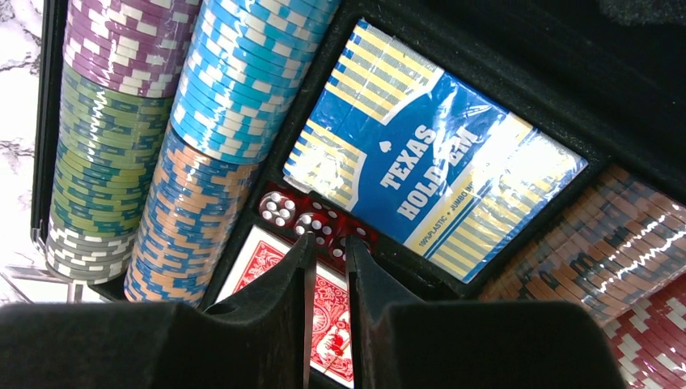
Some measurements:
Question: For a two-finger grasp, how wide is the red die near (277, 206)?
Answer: 0.016m

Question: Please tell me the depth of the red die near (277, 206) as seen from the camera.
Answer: 0.151m

